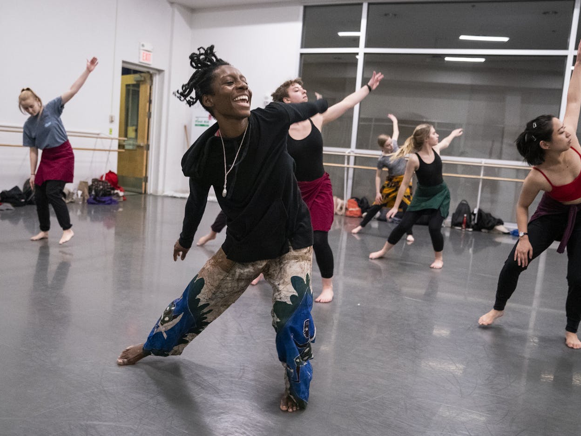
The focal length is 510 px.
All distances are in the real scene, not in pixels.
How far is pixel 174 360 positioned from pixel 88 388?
1.42 feet

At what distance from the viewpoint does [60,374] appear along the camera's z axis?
2.14 meters

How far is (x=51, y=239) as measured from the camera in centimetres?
490

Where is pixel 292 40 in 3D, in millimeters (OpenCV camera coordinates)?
(40, -3262, 9362)

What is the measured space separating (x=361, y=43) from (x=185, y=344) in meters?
7.92

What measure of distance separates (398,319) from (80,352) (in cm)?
182

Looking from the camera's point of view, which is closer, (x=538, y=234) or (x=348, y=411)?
(x=348, y=411)

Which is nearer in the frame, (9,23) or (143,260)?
(143,260)

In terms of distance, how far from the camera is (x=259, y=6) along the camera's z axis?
9.59 meters

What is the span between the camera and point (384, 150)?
677 cm

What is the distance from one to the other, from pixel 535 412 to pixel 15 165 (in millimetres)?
7591

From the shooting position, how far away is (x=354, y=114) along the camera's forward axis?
9235mm

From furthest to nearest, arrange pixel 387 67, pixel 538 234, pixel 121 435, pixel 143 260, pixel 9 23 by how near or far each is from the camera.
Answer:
1. pixel 387 67
2. pixel 9 23
3. pixel 143 260
4. pixel 538 234
5. pixel 121 435

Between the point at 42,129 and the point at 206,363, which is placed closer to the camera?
the point at 206,363

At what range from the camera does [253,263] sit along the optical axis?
6.28 ft

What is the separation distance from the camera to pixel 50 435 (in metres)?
1.69

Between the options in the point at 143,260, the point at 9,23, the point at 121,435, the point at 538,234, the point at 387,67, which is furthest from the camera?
the point at 387,67

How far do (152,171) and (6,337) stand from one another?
8033 mm

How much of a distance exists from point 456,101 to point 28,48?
6.79 metres

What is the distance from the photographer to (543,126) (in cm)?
266

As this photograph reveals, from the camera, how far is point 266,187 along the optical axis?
1.81m

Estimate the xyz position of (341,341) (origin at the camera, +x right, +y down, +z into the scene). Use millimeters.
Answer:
(278, 664, 2743)

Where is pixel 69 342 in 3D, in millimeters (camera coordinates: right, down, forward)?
(-1067, 600, 2495)
